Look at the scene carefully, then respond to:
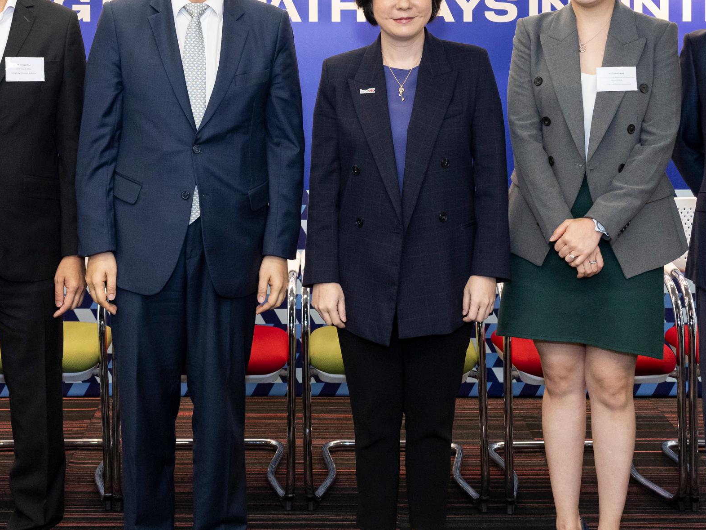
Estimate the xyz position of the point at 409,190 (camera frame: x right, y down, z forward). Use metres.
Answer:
(0.14, -0.19, 2.77)

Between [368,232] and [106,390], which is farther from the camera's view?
[106,390]

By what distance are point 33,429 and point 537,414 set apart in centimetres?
281

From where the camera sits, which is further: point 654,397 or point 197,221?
point 654,397

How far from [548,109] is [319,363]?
1491mm

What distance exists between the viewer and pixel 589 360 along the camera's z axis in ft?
9.71

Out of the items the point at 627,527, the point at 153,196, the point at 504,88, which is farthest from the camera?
the point at 504,88

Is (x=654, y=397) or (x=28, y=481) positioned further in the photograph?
(x=654, y=397)

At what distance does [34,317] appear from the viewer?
2.81 m

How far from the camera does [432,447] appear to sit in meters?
2.93

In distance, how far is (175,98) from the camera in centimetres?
272

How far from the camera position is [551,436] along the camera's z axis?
303 centimetres

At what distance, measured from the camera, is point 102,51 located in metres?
2.73

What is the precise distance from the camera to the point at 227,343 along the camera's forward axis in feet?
9.52

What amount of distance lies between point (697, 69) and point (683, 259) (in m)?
1.95

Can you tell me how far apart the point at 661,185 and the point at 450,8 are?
2.47m

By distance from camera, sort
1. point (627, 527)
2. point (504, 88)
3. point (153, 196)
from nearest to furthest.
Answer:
point (153, 196) < point (627, 527) < point (504, 88)

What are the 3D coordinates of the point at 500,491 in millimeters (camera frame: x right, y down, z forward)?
(527, 813, 4031)

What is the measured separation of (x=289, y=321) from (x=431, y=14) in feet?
4.33

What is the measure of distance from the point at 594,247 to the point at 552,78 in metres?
0.46

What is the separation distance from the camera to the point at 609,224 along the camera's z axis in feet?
9.14

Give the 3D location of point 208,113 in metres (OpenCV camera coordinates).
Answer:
(-0.37, -0.39, 2.72)

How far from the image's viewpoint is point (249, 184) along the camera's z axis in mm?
2795
